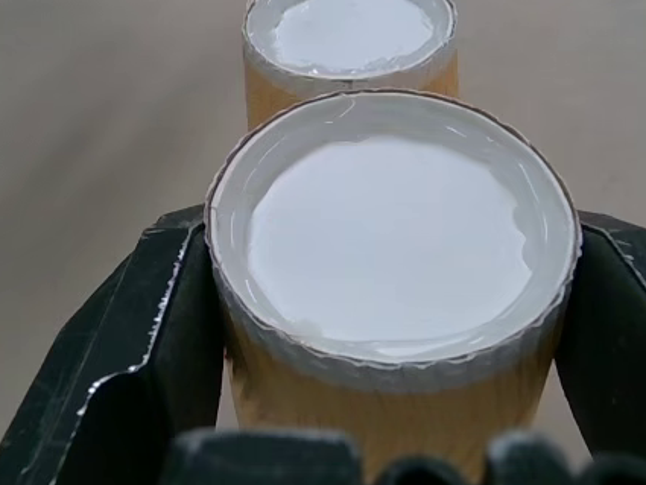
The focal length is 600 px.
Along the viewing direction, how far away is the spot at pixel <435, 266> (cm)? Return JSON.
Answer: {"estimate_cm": 8.1}
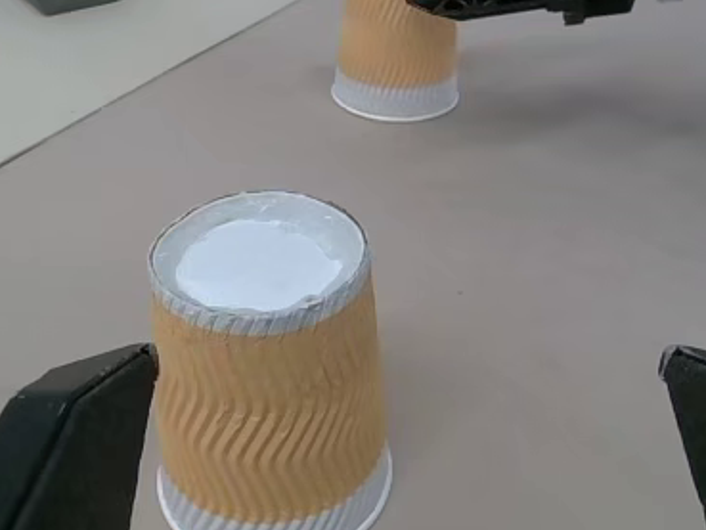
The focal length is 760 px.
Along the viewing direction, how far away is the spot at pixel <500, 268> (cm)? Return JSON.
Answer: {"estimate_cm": 31.2}
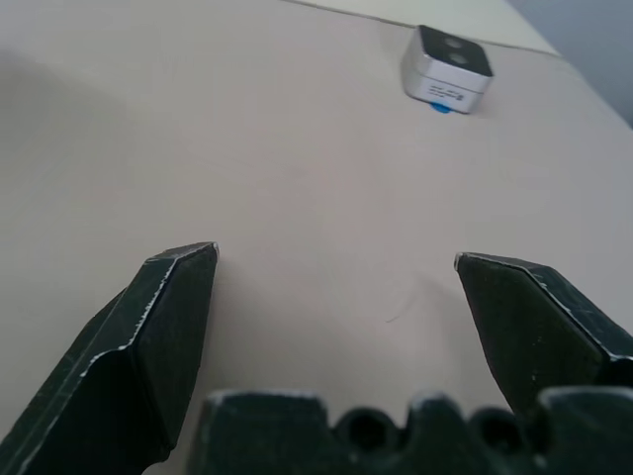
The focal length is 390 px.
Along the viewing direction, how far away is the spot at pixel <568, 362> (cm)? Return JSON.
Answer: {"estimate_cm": 6.3}
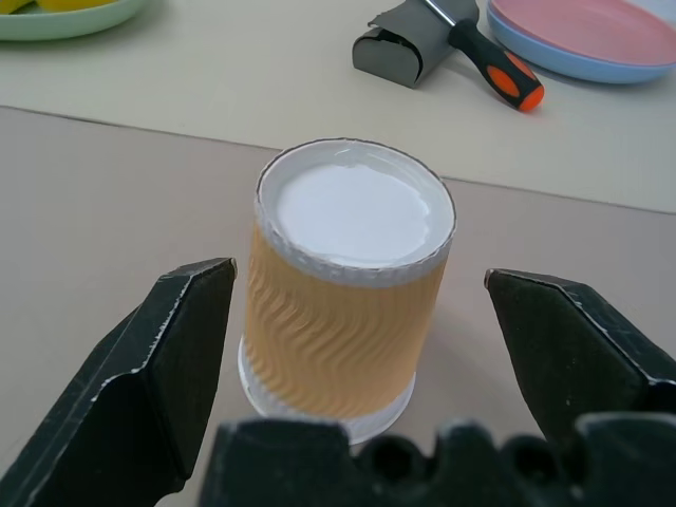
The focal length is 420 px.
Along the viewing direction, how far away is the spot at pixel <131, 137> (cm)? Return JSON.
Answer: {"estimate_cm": 25.5}
